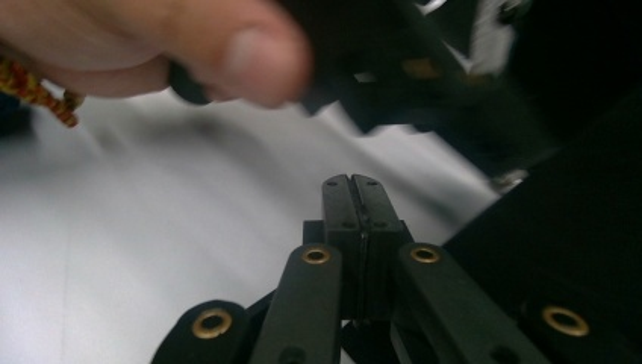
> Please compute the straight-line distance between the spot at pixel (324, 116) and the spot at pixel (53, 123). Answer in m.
0.142
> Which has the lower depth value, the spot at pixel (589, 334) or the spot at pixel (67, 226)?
spot at pixel (589, 334)
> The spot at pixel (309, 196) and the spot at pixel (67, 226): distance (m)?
0.101
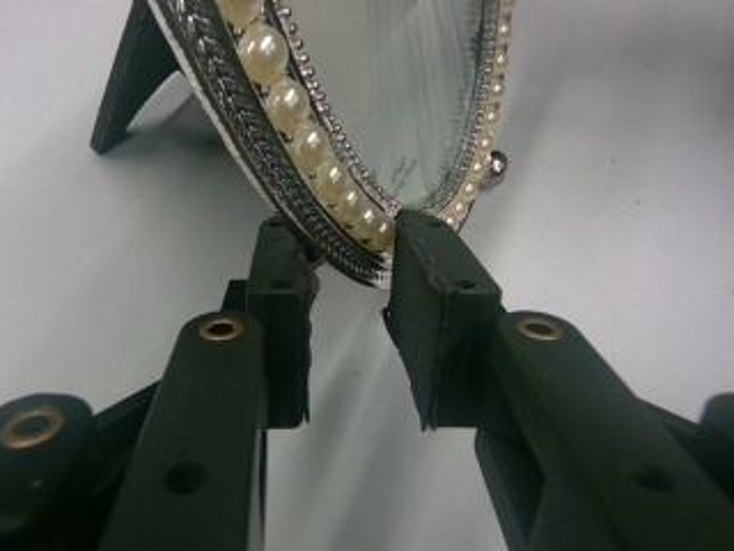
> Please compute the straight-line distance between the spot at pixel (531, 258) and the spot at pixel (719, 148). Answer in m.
0.097
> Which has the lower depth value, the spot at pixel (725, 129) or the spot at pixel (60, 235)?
spot at pixel (60, 235)
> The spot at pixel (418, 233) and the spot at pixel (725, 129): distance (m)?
0.174
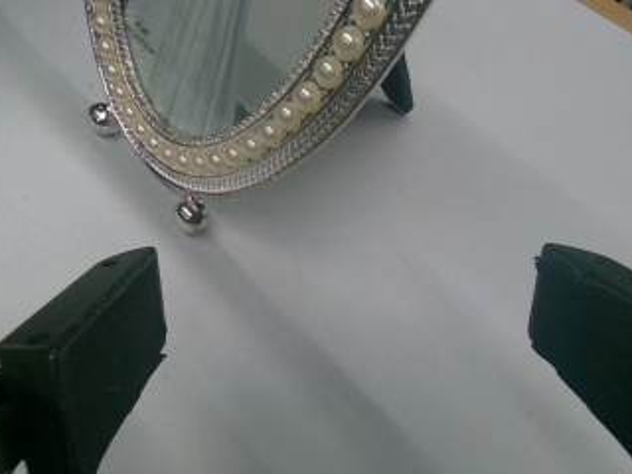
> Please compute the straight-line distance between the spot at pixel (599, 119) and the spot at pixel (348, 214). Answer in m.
0.173
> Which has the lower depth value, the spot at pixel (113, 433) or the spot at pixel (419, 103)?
spot at pixel (113, 433)
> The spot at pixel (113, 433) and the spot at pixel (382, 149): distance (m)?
0.155
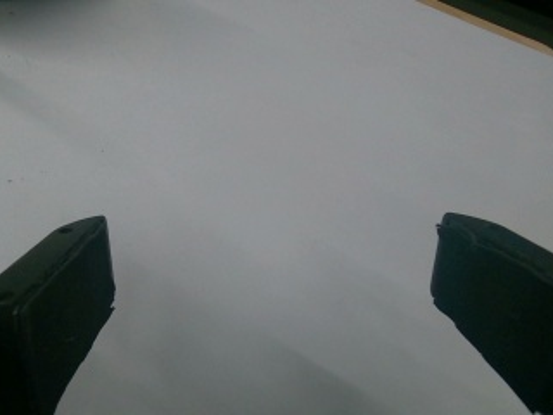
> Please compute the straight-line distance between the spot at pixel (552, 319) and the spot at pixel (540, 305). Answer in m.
0.003
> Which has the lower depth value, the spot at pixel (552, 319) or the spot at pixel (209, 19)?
spot at pixel (552, 319)
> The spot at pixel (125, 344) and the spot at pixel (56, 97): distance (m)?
0.122
